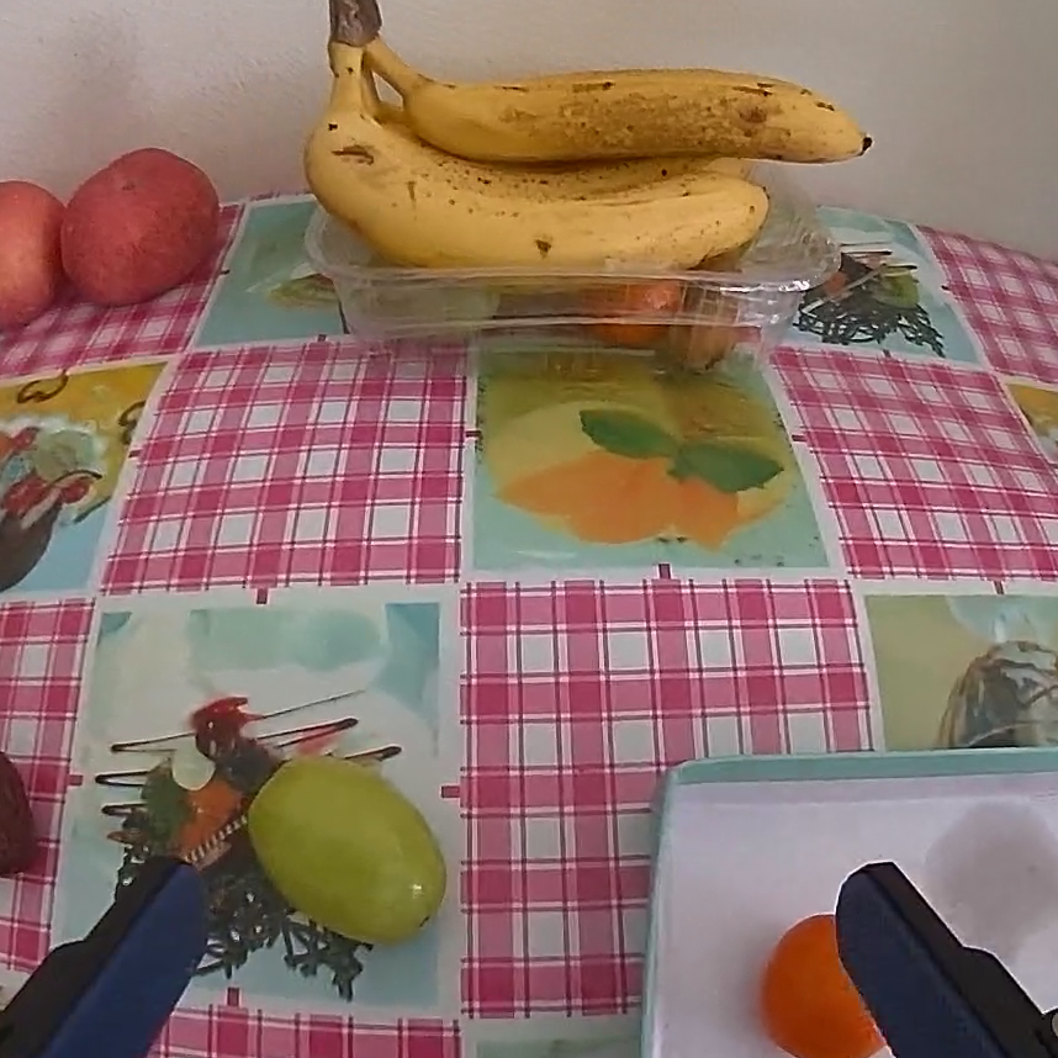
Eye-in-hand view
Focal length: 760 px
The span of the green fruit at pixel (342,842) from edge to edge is 48mm.
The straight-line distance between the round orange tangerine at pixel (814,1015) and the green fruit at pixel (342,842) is 113mm.
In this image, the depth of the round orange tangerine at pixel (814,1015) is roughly 146mm.
